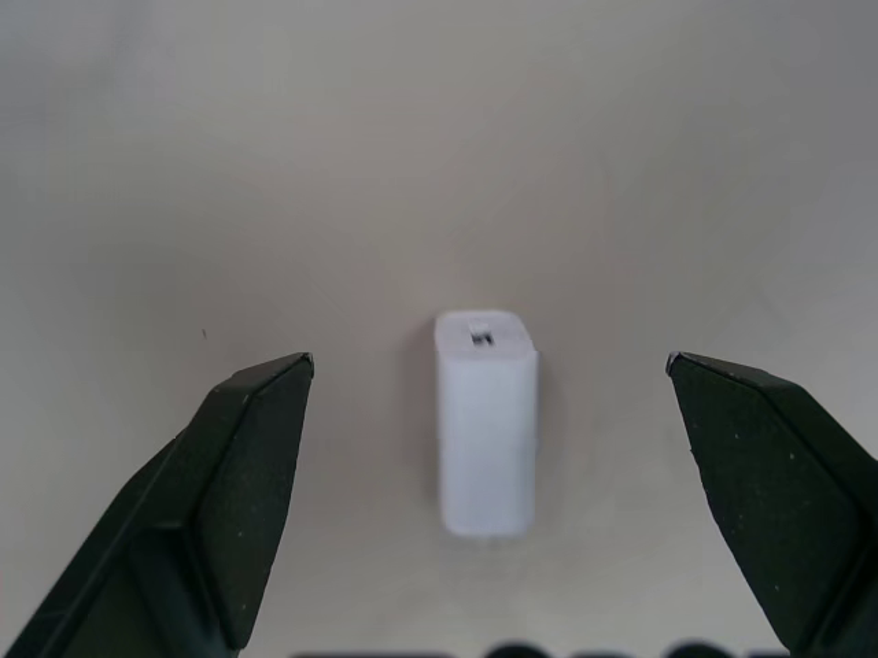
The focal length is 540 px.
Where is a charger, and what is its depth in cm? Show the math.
Pixel: (487, 424)
Opposite edges: (485, 310), (491, 536)
Apparent span = √((491 − 485)² + (536 − 310)²) = 226 px
True span ≈ 5.5 cm
Distance = focal length × true span / apparent span = 540 × 5.5 / 226 = 13.1 cm
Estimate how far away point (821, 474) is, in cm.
6.4
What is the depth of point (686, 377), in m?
0.097
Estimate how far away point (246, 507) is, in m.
0.070
